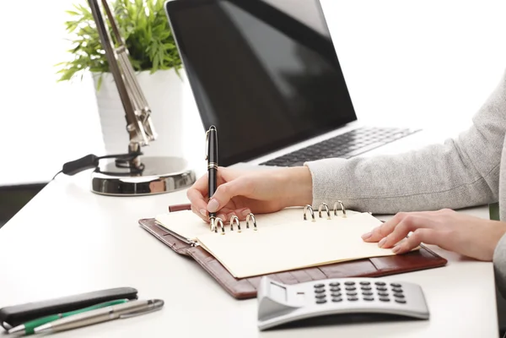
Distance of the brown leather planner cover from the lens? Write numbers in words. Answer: ninety-four centimetres
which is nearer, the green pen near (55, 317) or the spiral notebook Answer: the green pen
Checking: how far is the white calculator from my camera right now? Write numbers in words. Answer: eighty-five centimetres
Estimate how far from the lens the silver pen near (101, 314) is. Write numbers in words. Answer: eighty-eight centimetres
